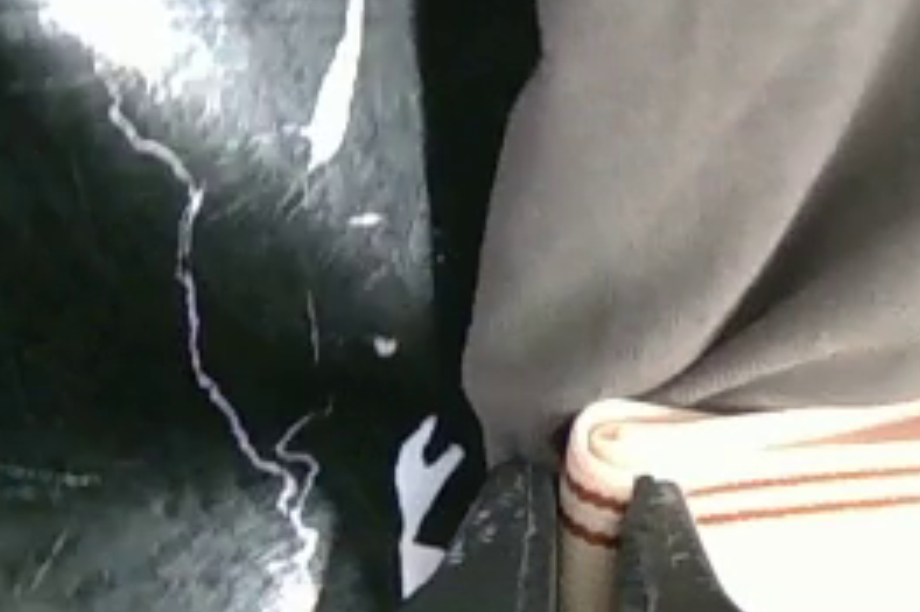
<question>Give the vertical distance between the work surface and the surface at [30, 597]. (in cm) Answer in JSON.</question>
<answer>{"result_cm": 0.0}</answer>
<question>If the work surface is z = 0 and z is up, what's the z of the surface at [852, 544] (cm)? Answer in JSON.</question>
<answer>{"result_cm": 2.0}</answer>
